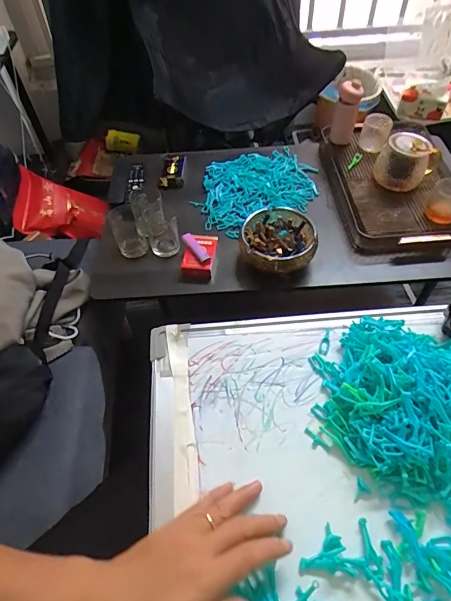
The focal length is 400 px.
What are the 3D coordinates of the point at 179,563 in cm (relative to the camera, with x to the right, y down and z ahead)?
(-3.7, 21.0, 32.0)

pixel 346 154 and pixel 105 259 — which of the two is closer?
pixel 105 259

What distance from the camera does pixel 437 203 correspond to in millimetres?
769

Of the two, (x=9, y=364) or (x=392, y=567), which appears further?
(x=9, y=364)

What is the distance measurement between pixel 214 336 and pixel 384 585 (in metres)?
0.31

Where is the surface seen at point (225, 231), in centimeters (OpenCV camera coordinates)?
(-0.1, -14.3, 82.8)

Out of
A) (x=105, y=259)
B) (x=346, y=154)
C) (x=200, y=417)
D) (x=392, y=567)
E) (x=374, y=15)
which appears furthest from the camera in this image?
(x=374, y=15)

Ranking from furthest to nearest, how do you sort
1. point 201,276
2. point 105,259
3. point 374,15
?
1. point 374,15
2. point 105,259
3. point 201,276

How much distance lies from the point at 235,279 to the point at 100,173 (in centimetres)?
107.9

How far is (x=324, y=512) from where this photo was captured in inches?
15.63

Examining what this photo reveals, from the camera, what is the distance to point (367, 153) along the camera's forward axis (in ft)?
2.95

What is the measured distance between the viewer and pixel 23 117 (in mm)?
1435

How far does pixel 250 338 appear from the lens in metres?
0.52

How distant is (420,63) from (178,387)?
5.373 feet

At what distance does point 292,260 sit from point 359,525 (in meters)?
0.42

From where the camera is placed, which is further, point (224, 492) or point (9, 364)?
point (9, 364)

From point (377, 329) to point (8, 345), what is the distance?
59.6 cm

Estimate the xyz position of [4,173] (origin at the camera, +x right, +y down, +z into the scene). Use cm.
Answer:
(-64.9, -37.3, 117.8)

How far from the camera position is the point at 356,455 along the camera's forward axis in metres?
0.42

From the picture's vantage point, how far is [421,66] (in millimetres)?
1514

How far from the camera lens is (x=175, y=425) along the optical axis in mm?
443

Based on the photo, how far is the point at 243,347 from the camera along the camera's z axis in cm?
51.2

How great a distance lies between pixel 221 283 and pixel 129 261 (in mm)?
198
